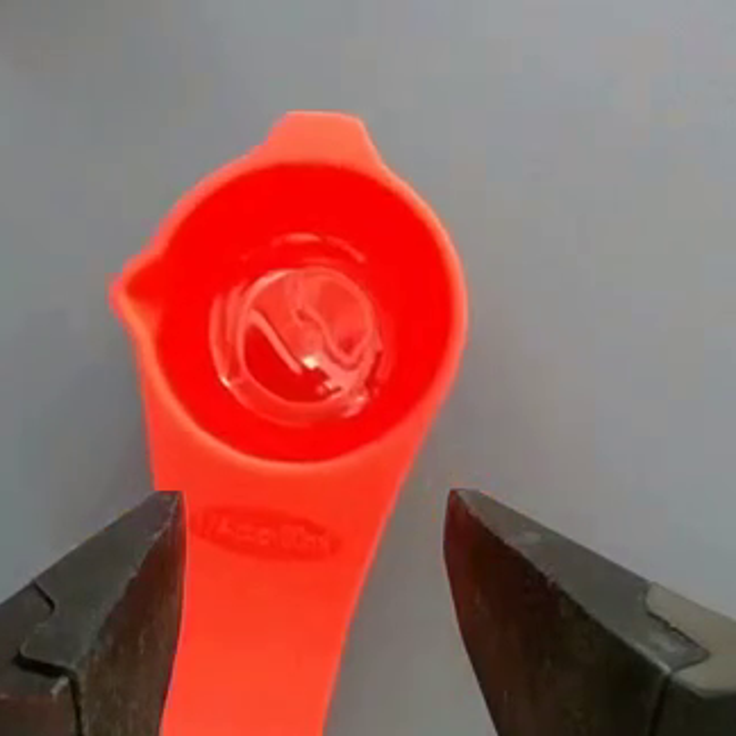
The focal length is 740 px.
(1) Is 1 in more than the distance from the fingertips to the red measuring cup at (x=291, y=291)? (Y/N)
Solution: N
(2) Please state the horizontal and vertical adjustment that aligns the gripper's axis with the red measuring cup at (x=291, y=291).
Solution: 0.2 in left / 1.1 in up
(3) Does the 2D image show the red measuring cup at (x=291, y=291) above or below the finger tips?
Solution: above
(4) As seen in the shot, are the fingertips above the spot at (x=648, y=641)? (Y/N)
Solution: Y
